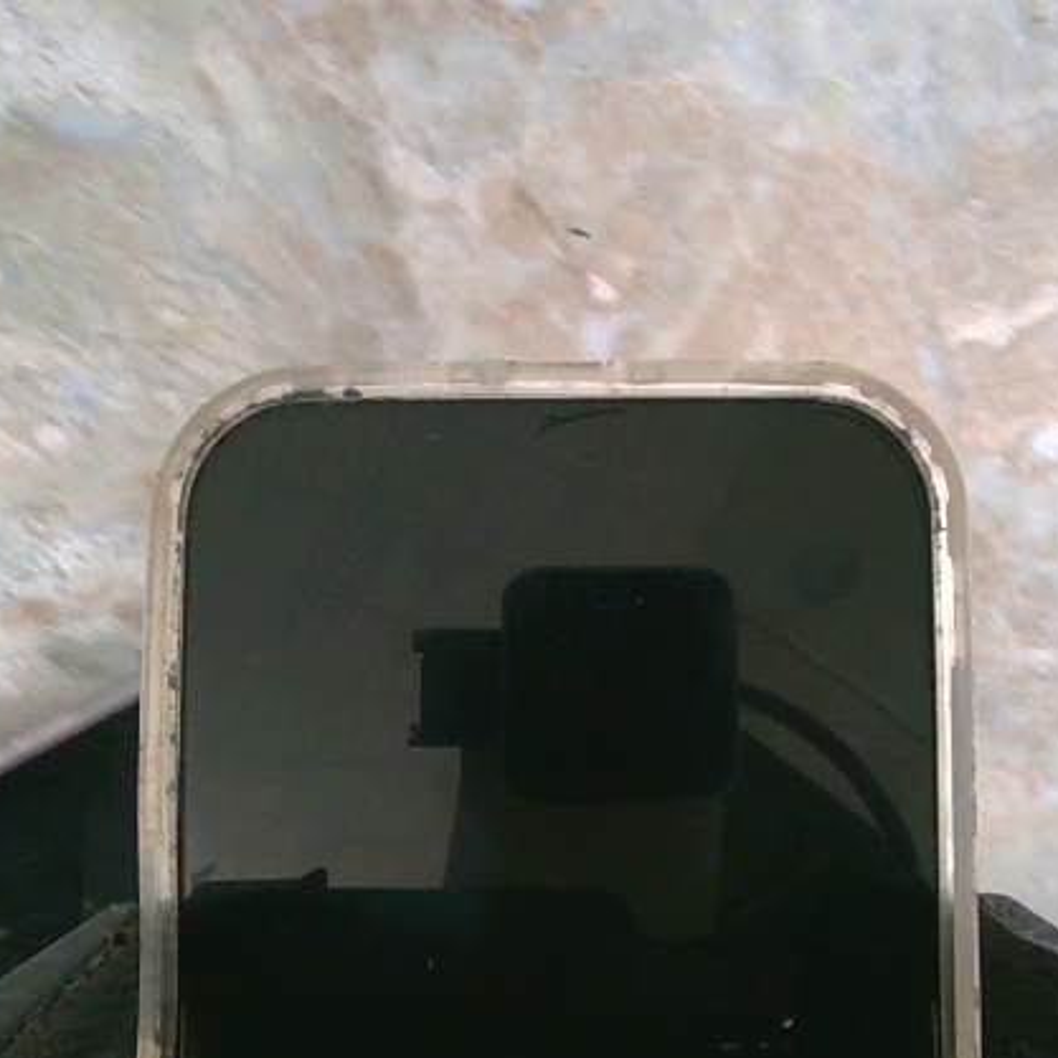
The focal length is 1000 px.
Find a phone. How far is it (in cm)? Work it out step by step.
Location: (559, 800)
Endpoints: (143, 791), (970, 791)
Apparent size = 970 - 143 = 827 px
Physical size ~ 7.5 cm
Depth = focal length * physical size / apparent size = 1000 * 7.5 / 827 = 9.1 cm
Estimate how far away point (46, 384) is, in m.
0.18
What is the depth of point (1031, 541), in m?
0.30
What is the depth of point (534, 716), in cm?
9.1
